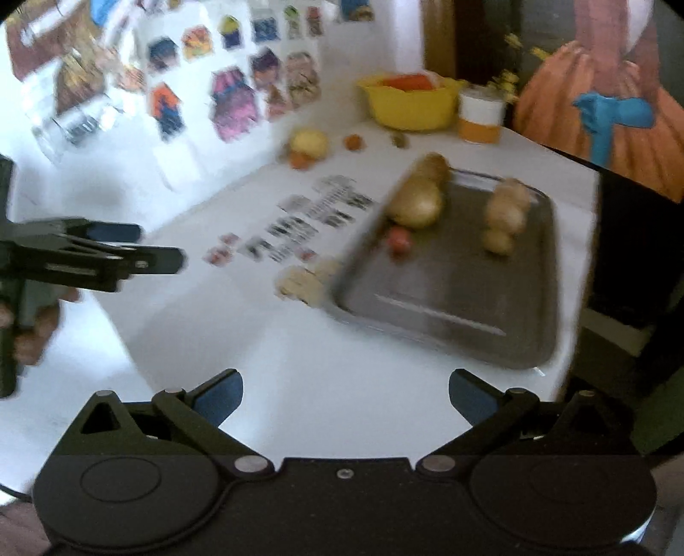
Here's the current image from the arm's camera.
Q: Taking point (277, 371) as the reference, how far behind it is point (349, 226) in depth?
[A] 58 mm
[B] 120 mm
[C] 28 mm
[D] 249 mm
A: [B] 120 mm
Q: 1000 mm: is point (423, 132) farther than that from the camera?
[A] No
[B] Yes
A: [A] No
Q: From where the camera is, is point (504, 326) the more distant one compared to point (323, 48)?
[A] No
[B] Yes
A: [A] No
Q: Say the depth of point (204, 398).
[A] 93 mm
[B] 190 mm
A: [A] 93 mm
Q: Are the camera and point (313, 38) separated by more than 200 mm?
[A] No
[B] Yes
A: [B] Yes
